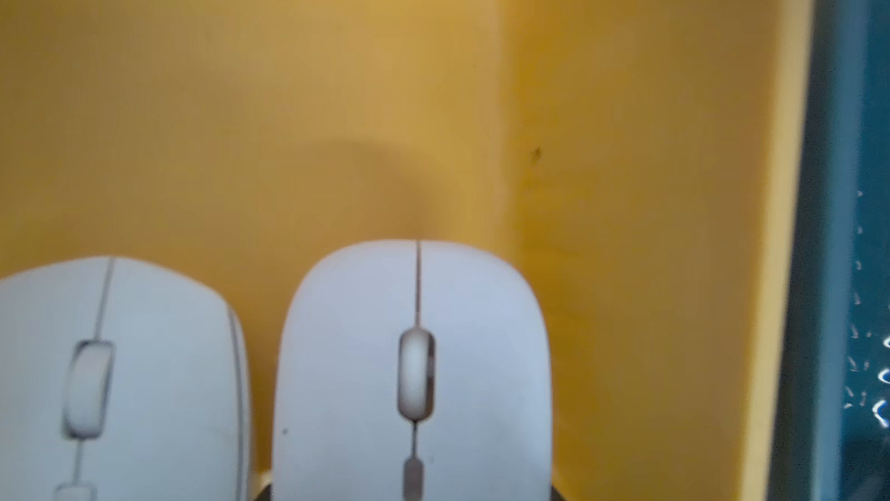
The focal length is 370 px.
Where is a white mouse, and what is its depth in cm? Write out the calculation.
Position in the image: (414, 417)
Edge pixels: (274, 417), (551, 417)
Size in pixels = 551 - 274 = 277 px
Real size ≈ 5.3 cm
Distance from the camera = focal length × real size / size in pixels = 370 × 5.3 / 277 = 7.1 cm
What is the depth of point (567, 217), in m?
0.091
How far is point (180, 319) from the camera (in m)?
0.078
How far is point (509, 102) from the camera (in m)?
0.101
